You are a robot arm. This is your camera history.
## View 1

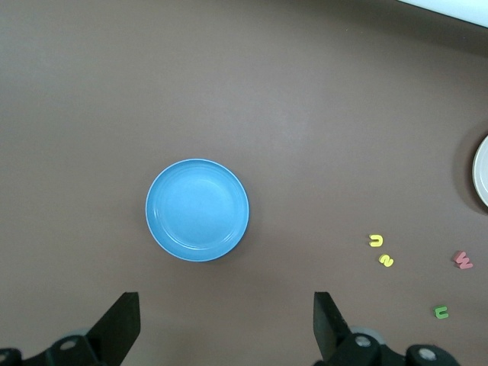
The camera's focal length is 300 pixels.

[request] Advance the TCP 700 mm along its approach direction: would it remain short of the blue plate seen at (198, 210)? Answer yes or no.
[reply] No.
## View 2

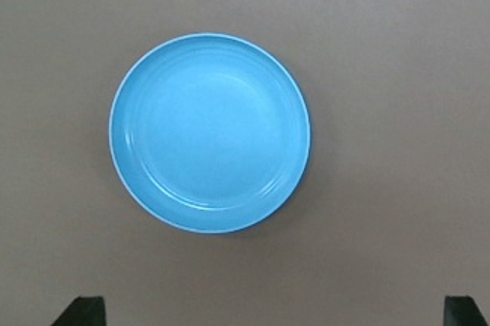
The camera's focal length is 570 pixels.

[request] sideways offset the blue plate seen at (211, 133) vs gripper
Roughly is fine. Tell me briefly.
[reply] Maybe 93 mm left.
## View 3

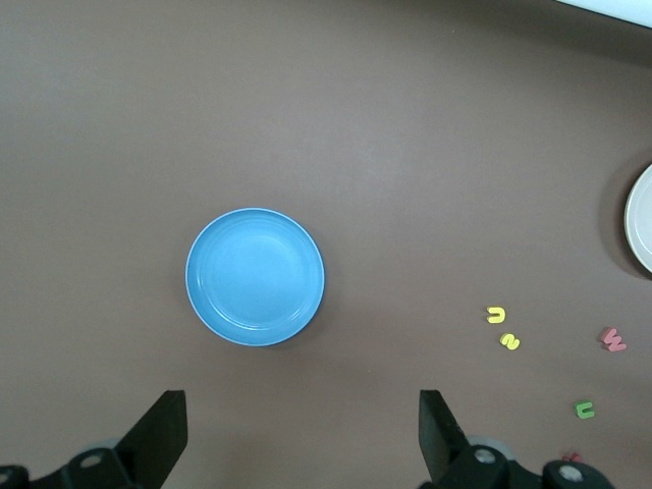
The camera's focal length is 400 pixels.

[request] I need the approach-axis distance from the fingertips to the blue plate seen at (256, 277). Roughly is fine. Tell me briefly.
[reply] 416 mm or so.
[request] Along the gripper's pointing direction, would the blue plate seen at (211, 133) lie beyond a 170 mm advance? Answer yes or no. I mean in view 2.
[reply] Yes.
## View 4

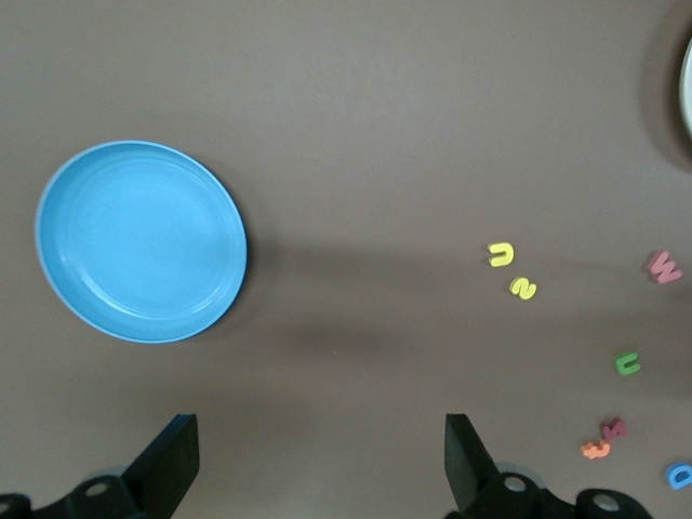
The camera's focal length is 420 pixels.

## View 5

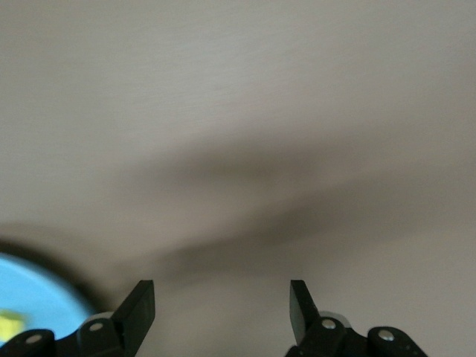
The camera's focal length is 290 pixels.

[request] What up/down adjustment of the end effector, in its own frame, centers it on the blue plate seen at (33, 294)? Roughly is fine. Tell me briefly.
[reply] 23 mm down.
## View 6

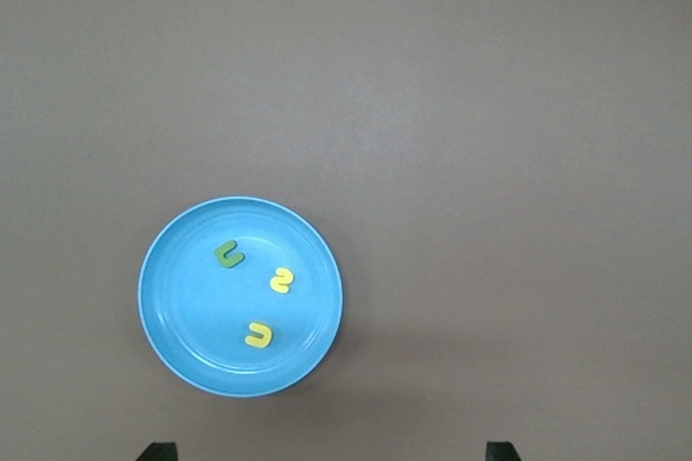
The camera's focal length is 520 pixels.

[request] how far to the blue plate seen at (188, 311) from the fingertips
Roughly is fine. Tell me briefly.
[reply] 398 mm from the fingertips.
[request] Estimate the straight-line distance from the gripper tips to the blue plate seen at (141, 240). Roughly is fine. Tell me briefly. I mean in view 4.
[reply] Estimated at 332 mm.
